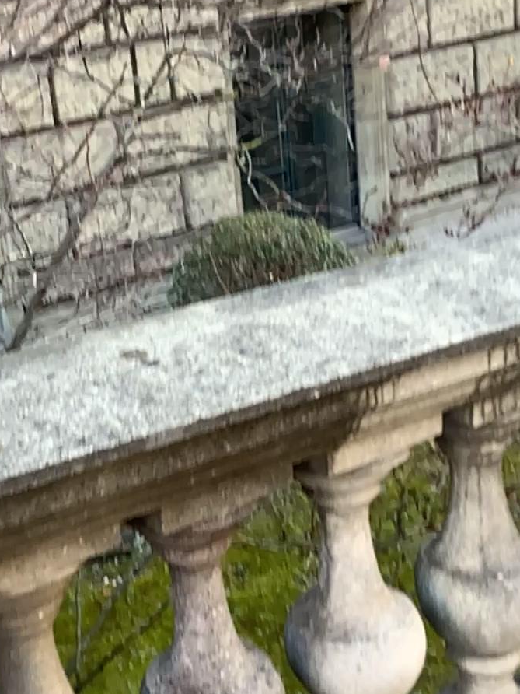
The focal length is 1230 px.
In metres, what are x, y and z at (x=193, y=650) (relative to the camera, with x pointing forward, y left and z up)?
(1.69, 0.09, -0.41)

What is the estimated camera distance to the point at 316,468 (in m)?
1.62

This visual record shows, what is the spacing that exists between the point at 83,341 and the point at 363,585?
1.84 ft

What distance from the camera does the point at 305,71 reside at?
237cm

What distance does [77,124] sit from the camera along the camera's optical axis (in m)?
1.75

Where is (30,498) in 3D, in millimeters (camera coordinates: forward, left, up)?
(1317, 245, -162)

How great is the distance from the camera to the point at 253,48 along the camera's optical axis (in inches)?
91.4

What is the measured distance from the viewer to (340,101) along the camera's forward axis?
2.39 m

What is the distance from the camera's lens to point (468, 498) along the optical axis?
6.47ft

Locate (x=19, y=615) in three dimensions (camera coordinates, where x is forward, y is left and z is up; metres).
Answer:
(1.44, 0.28, -0.31)

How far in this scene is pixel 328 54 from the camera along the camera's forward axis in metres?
2.35

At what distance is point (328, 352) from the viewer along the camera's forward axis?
1502mm

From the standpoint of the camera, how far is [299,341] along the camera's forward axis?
1532mm
